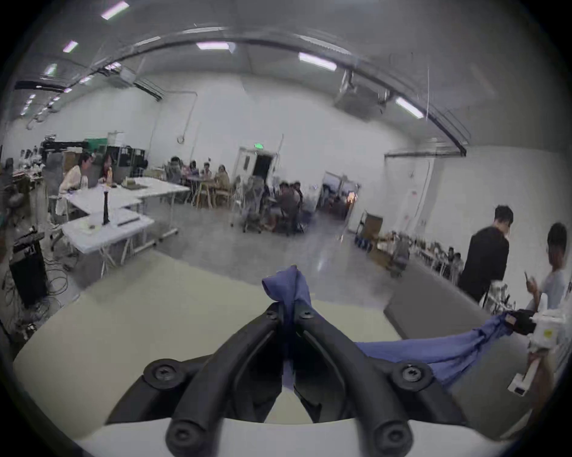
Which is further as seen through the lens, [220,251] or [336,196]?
[336,196]

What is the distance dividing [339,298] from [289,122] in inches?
249.64

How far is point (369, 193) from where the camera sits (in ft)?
22.703

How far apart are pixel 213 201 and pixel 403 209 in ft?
26.030

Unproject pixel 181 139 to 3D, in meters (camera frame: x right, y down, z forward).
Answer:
(-4.369, -3.713, 5.722)

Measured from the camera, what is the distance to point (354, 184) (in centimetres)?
681.2

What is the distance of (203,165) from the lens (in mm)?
6180

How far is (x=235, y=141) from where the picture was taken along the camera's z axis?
237.30 inches

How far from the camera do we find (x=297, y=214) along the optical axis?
4339 mm

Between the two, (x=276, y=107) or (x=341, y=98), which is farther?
(x=276, y=107)

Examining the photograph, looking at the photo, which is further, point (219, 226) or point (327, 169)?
point (327, 169)

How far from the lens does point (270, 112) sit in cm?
575.5

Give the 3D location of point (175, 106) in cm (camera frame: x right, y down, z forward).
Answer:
(-478.8, -527.5, 524.9)

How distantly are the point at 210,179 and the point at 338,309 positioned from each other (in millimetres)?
4744

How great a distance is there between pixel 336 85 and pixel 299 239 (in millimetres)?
5699

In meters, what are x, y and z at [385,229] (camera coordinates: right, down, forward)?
(4.749, 0.048, 7.431)

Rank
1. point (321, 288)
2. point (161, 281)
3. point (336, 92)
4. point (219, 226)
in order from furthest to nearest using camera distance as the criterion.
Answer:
1. point (336, 92)
2. point (219, 226)
3. point (321, 288)
4. point (161, 281)

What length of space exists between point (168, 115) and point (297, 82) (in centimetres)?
565.0

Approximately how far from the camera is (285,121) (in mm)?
5912

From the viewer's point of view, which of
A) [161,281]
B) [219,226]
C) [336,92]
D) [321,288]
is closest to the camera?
[161,281]

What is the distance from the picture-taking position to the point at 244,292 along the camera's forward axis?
42.01 inches

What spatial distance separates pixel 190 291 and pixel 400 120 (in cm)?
825.8

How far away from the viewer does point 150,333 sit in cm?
51.6
